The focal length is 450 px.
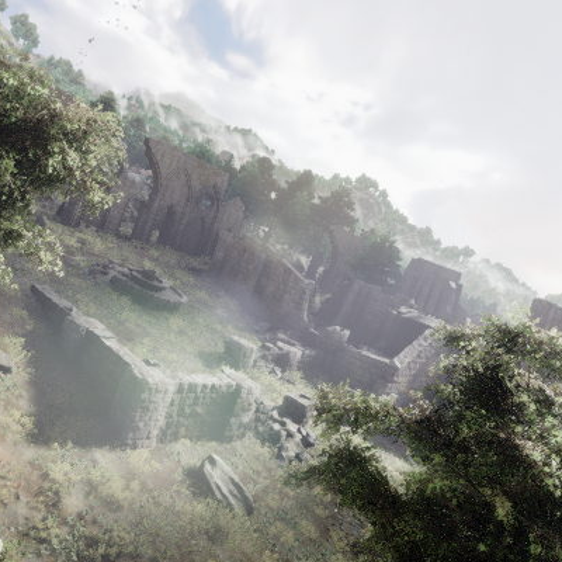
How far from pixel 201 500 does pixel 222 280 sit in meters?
28.5

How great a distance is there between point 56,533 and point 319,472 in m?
6.40

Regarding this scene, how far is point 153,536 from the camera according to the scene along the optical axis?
12127 mm

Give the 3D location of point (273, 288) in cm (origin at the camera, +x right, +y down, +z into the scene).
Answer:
(-76, 64, 3808)

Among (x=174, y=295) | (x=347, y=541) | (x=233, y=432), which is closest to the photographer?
(x=347, y=541)

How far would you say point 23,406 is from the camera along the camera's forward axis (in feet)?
45.4

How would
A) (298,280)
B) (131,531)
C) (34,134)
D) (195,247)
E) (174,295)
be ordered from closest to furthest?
(34,134) → (131,531) → (174,295) → (298,280) → (195,247)

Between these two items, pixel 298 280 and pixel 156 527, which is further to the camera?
pixel 298 280

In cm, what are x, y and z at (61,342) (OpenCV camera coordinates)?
(-911, 252, 1811)

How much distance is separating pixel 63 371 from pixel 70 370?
274mm

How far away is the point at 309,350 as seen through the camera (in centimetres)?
3174

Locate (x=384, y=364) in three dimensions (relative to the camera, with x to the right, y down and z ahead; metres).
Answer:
(6.93, 5.67, 31.23)

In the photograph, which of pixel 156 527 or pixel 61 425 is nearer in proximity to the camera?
pixel 156 527

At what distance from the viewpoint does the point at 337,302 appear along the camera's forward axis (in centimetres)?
4500

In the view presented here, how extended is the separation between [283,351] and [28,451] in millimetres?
18162

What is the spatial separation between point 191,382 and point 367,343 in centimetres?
2844

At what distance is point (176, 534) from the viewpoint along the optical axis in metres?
12.5

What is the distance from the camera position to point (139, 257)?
36.6m

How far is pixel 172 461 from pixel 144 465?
1245 mm

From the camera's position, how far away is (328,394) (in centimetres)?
1035

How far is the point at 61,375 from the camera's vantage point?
1643cm

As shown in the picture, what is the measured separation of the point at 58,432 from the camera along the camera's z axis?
13368mm

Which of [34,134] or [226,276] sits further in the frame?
[226,276]
